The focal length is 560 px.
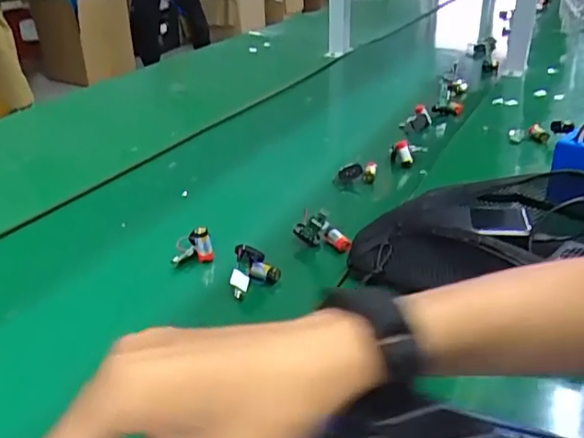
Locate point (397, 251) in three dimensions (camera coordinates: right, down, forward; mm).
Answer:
(102, 32, 536)

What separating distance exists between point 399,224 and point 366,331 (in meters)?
0.321

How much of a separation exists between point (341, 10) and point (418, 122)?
383 mm

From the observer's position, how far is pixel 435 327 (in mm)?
245

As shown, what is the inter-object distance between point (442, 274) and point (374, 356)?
0.312 meters

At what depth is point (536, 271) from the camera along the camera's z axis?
0.306 m

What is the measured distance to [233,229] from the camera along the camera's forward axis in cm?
102.5

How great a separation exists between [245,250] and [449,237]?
193mm

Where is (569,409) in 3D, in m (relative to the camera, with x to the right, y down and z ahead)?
(0.205, 0.141, 0.412)

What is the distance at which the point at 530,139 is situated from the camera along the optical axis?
0.858 meters

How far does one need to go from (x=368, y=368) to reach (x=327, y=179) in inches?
34.57

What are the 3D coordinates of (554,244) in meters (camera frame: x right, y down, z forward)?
(0.251, 0.024, 0.532)

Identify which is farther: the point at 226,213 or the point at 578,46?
the point at 578,46

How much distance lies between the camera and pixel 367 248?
554mm

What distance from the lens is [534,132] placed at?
2.812 ft

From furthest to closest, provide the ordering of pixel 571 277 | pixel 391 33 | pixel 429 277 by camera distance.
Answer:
1. pixel 391 33
2. pixel 429 277
3. pixel 571 277

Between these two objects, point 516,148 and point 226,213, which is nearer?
point 516,148

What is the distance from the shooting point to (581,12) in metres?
1.886

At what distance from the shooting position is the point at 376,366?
223 millimetres

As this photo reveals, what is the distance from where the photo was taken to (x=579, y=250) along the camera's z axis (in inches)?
18.66

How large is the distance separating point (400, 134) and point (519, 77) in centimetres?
42.9

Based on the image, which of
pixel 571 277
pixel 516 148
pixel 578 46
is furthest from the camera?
pixel 578 46

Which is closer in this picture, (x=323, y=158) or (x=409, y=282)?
(x=409, y=282)
